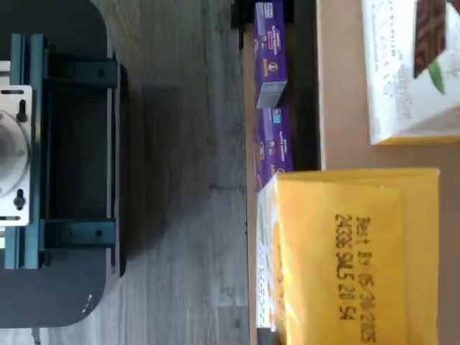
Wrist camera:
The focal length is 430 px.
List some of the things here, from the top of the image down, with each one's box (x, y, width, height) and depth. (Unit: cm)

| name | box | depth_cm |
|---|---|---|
| purple box | [254, 0, 34, 109] | 73.8 |
| cardboard box | [362, 0, 98, 144] | 20.9 |
| purple box | [254, 107, 39, 85] | 72.6 |

